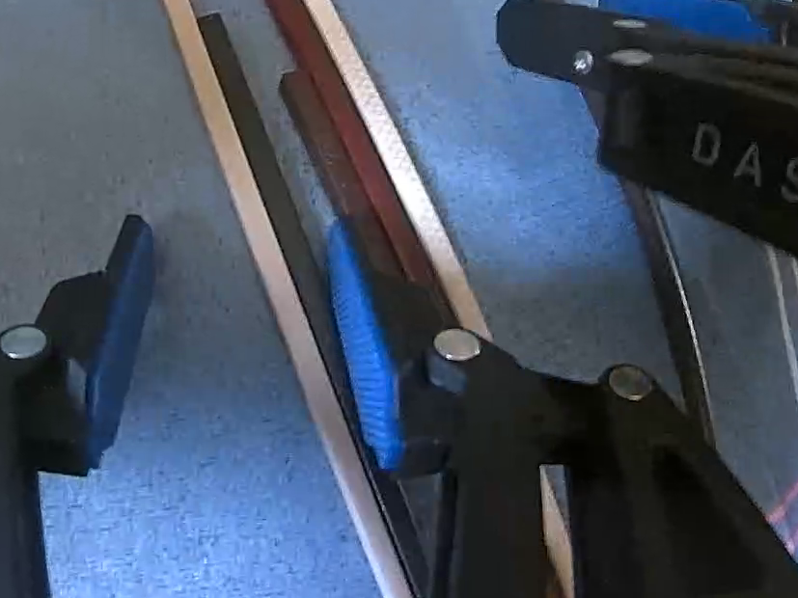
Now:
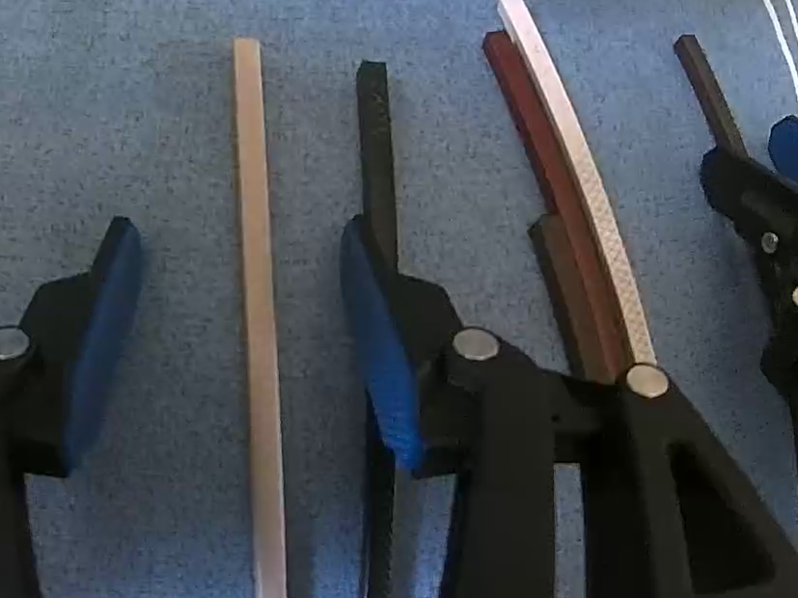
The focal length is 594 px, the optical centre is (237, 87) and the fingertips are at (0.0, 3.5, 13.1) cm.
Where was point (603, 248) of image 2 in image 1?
[354, 93]
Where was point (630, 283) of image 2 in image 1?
[386, 120]
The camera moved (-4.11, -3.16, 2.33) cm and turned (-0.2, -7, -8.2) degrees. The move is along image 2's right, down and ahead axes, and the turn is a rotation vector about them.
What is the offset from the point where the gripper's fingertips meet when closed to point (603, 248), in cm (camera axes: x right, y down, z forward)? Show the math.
In image 1: (354, 93)
Lens distortion: too large to triangulate
Estimated depth ≈ 11.9 cm
Right of the camera ≈ 8.8 cm
Down from the camera ≈ 3.9 cm
From the fingertips = (right, down, depth) - fingertips = (8.8, 3.9, 11.9) - (0.0, 3.5, 13.1) = (8.8, 0.4, -1.2) cm
Is that point where the fingertips would close? no
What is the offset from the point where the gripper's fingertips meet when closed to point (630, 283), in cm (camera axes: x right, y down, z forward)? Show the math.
In image 1: (386, 120)
Lens distortion: too large to triangulate
Estimated depth ≈ 11.3 cm
Right of the camera ≈ 9.4 cm
Down from the camera ≈ 4.7 cm
From the fingertips = (right, down, depth) - fingertips = (9.4, 4.7, 11.3) - (0.0, 3.5, 13.1) = (9.4, 1.2, -1.8) cm
Is that point where the fingertips would close? no
